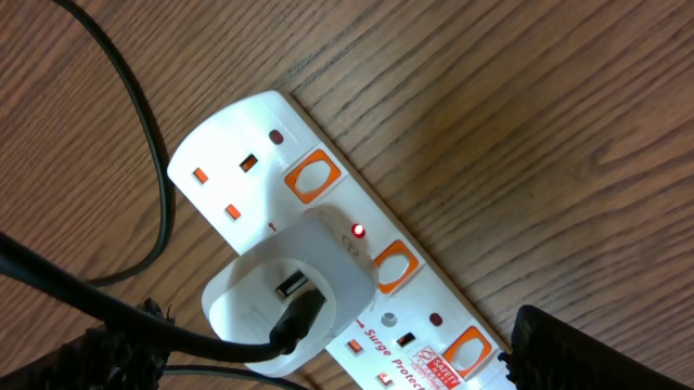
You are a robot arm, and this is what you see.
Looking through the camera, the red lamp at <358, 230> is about 16 centimetres away.
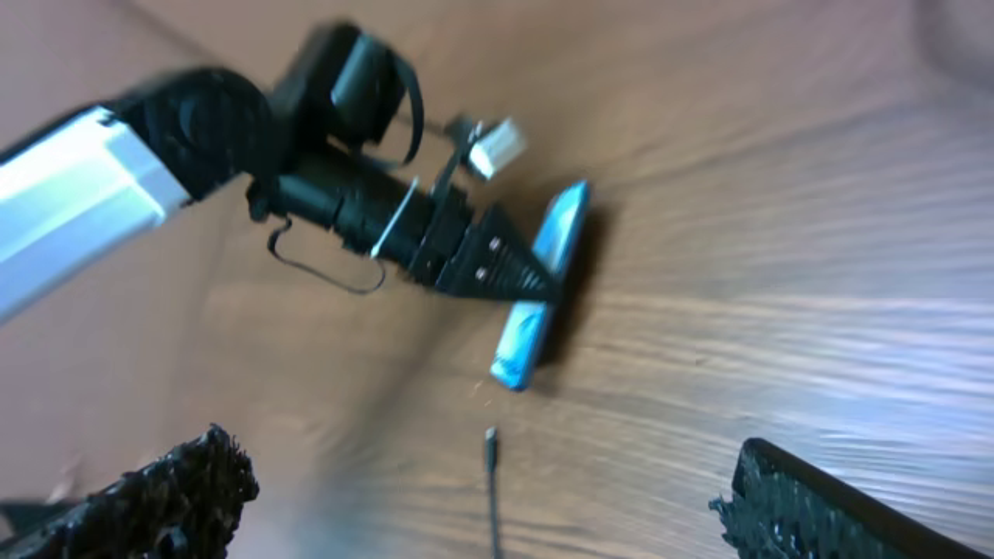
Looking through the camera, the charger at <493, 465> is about 40 centimetres away.
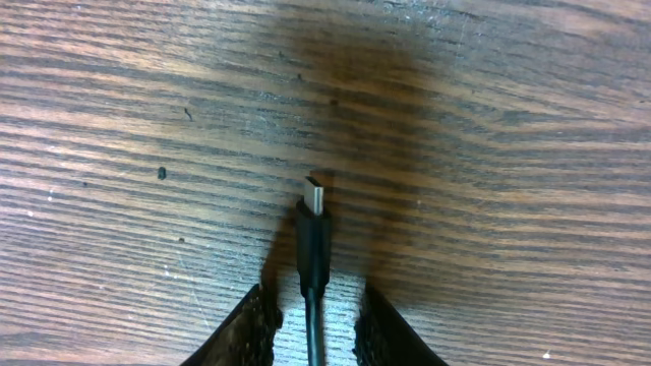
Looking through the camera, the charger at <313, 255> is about 9 centimetres away.
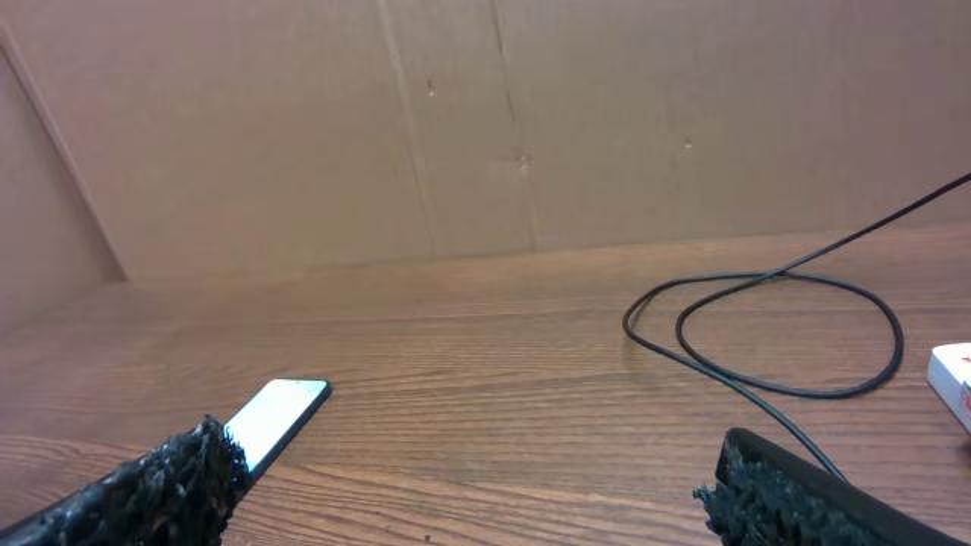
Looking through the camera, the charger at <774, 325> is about 41 centimetres away.
